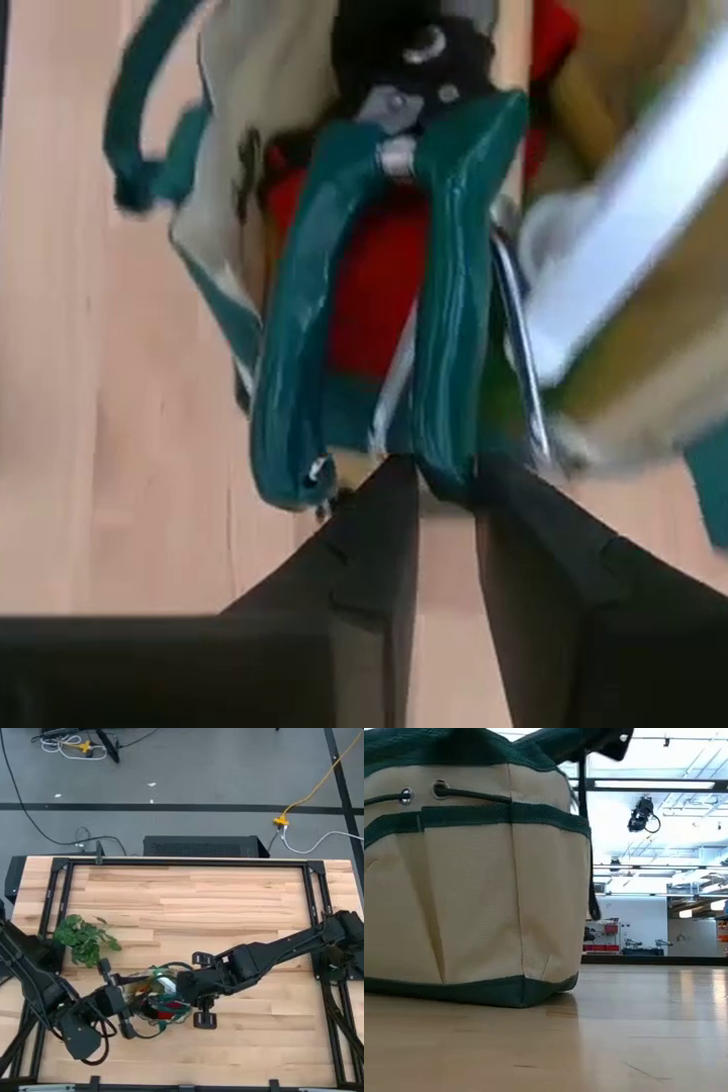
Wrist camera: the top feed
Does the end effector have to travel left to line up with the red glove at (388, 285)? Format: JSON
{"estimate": true}
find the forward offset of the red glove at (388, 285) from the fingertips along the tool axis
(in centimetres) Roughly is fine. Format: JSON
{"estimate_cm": 3}
